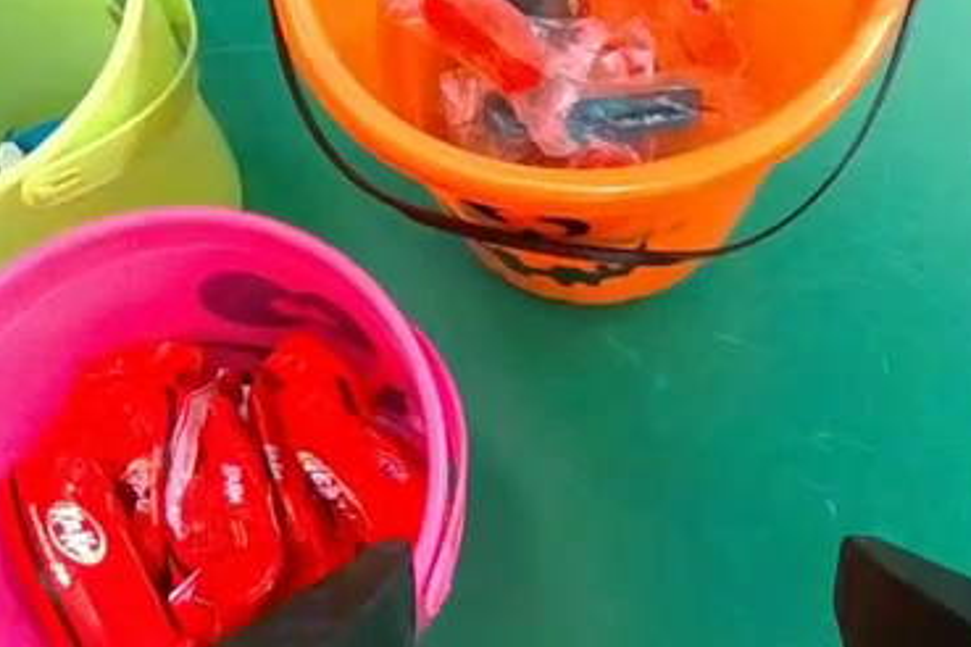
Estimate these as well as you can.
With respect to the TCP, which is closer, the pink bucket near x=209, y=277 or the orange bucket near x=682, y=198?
orange bucket
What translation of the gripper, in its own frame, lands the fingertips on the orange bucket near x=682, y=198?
right 1.8 cm, up 3.6 cm, forward 11.6 cm
